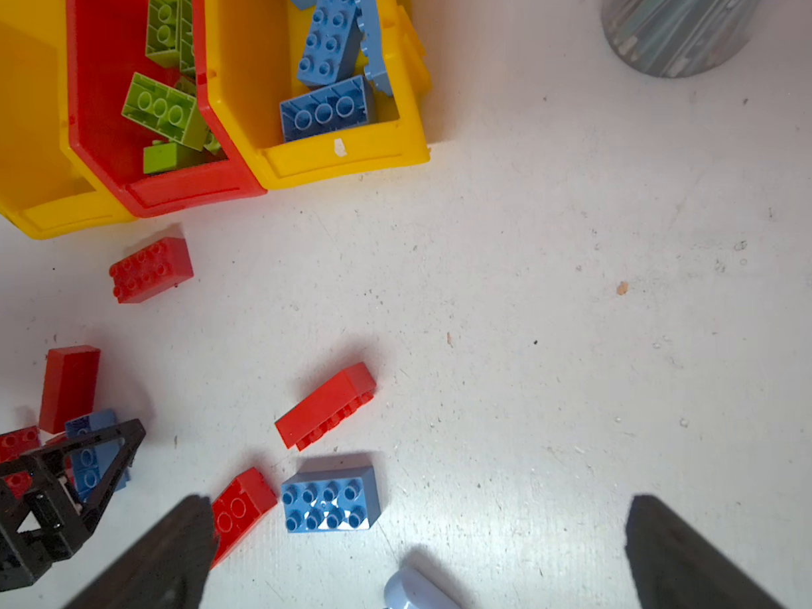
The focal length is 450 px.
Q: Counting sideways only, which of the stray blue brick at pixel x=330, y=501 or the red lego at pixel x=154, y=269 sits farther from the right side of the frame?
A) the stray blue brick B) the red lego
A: B)
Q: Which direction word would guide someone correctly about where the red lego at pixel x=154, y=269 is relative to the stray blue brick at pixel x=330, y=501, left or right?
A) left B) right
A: A)
